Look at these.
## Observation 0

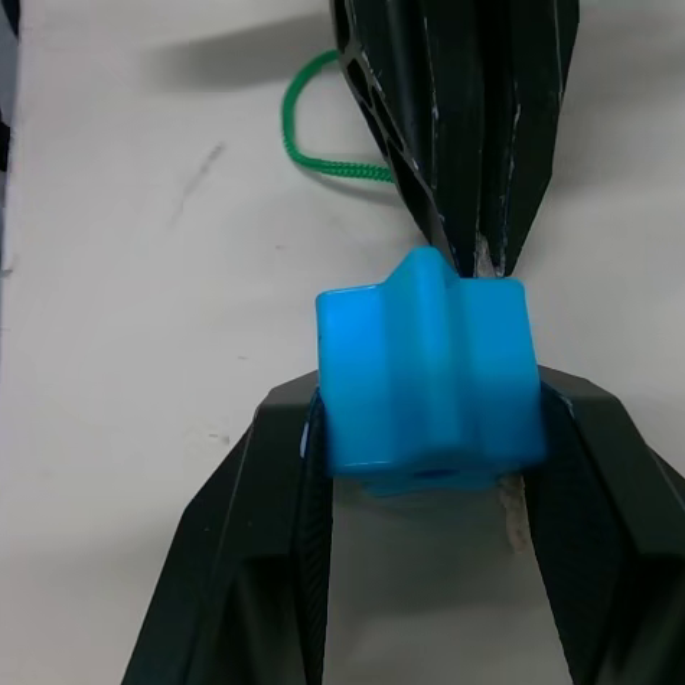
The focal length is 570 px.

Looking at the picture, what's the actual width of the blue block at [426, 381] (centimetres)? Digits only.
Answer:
3.0
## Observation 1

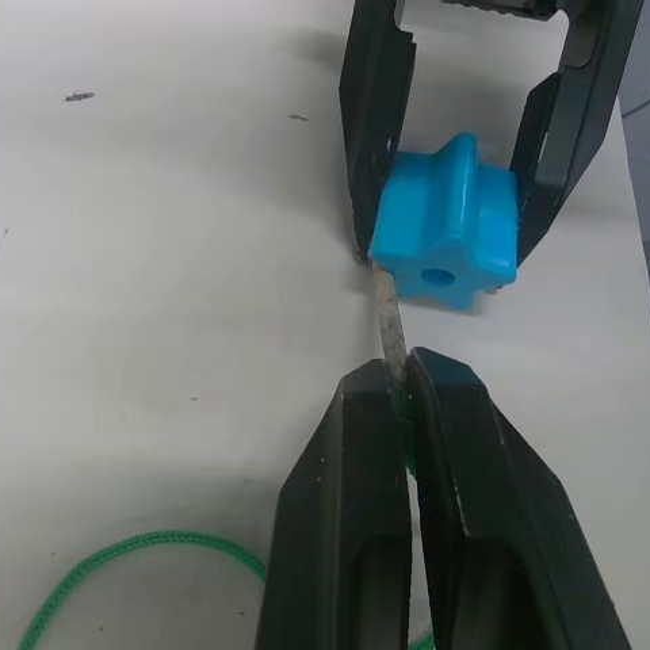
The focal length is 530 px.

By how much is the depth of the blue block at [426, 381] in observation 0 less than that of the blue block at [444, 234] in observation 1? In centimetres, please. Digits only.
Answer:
4.2
